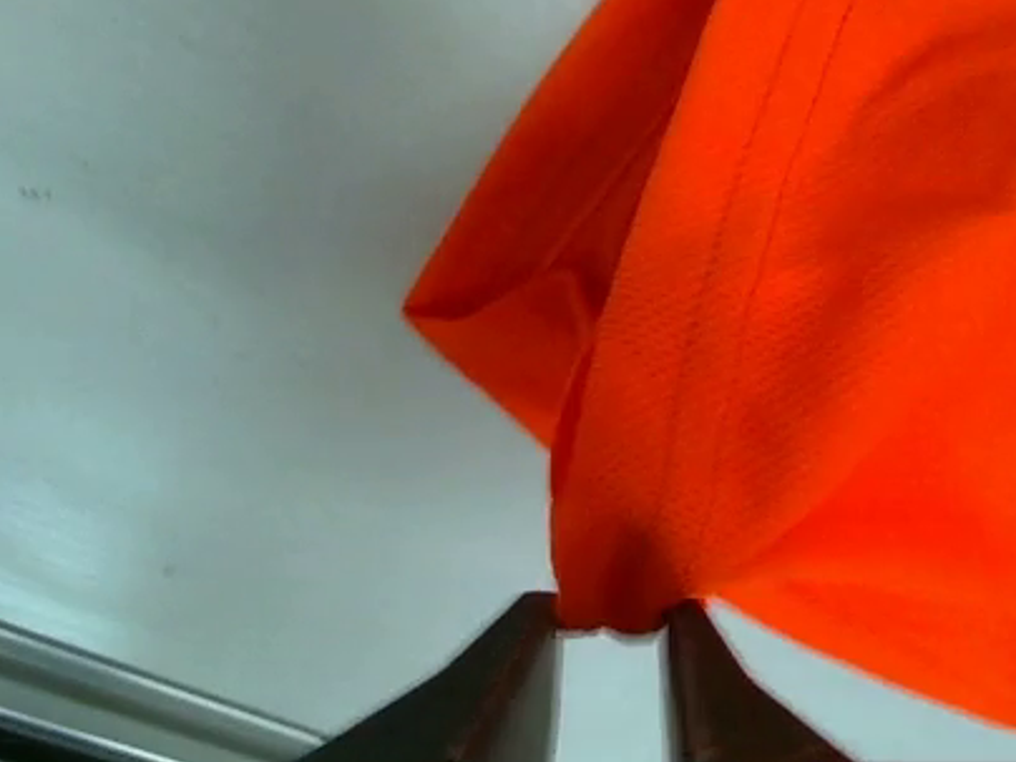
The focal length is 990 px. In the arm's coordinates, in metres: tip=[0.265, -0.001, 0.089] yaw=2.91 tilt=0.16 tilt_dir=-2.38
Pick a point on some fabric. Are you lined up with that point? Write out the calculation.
Fabric: pixel (959, 272)
Where the gripper would land: (602, 561)
Offset right in the picture ~ 0.067 m
Offset up in the picture ~ 0.024 m
Picture right, in the arm's axes = (cos(yaw), sin(yaw)) = (cos(2.91), sin(2.91)) = (-0.973, 0.230)
Picture up, in the arm's axes = (-sin(yaw), cos(yaw)) = (-0.230, -0.973)
Move = offset right * picture right + offset up * picture up = 0.067 * (-0.973, 0.230) + 0.024 * (-0.230, -0.973) = (-0.071, -0.008) m
Target = tip + move = (0.265, -0.001) + (-0.071, -0.008) = (0.194, -0.009) m
Length of the move = sqrt((-0.071)**2 + (-0.008)**2) = 0.071 m
Lined up (within 0.02 m)? 0.071 >= 0.02, so no
